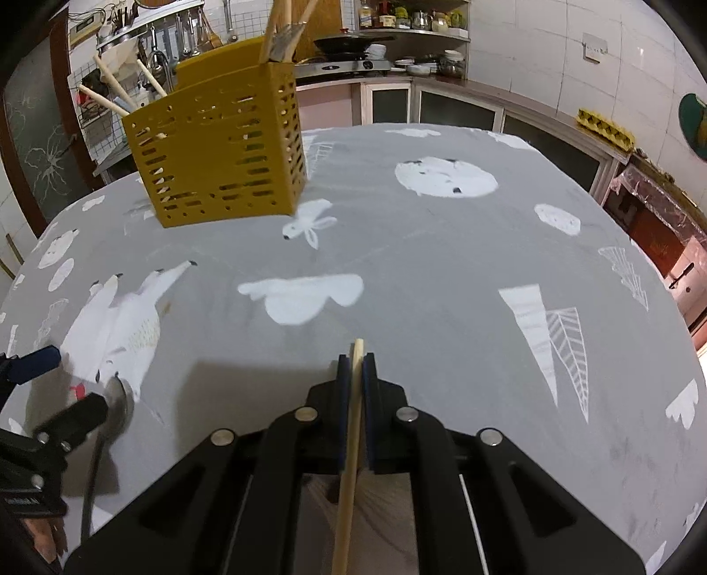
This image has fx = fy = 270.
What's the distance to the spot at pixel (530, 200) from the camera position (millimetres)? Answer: 233
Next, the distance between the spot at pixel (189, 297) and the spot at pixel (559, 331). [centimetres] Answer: 25
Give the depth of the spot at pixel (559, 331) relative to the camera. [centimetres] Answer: 13
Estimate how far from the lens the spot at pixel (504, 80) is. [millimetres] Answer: 1096
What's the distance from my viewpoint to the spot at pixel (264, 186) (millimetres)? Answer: 204
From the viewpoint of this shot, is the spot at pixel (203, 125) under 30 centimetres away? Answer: Yes
